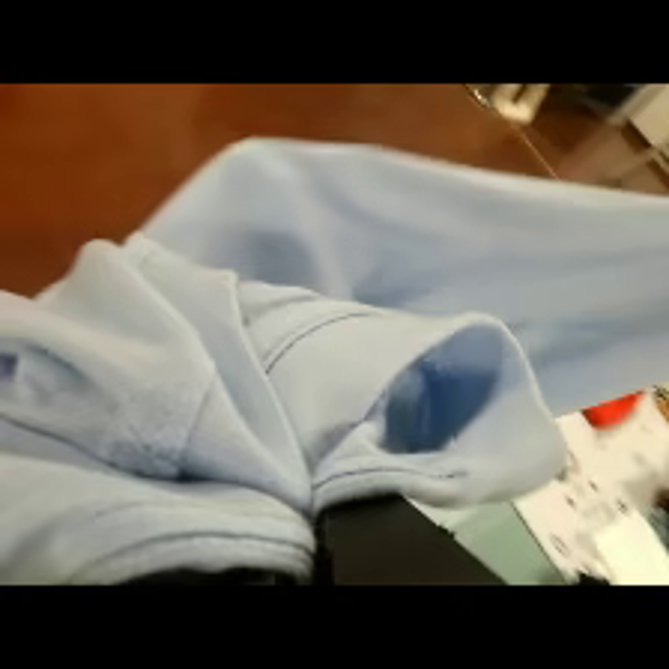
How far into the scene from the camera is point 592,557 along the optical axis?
3.489 ft

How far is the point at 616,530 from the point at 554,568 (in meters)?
0.229

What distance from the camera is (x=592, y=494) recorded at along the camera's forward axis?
3.897 ft

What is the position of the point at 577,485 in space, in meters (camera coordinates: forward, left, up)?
(1.178, -0.437, -0.229)

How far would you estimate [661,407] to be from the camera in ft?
5.087

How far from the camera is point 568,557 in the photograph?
3.376 ft

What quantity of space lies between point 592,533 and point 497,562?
270 mm

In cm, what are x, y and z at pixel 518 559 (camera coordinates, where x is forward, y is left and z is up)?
(95.3, -27.4, -28.5)

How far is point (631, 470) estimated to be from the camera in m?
1.312

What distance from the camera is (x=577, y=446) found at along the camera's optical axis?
4.102 feet

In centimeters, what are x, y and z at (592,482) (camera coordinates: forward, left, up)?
(121.1, -47.4, -23.0)

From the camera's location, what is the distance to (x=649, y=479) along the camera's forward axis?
133.0cm

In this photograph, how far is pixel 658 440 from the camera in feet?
4.756

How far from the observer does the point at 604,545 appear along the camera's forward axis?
1.104 metres
